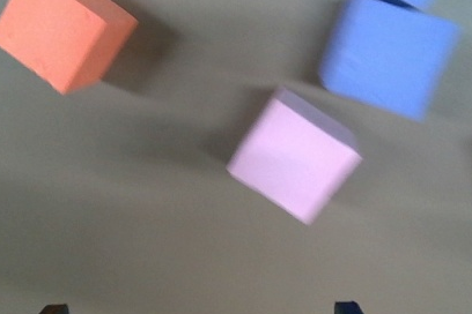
Between the orange block at x=59, y=27 and the pink block at x=295, y=157, which object is the closer one to the gripper's fingertips? Answer: The pink block
Is the blue block at x=388, y=52 positioned to the right of the end effector? Answer yes or no. Answer: Yes
In the picture, does the path from the blue block at x=388, y=52 to the pink block at x=295, y=157 go down or up? Answer: Down
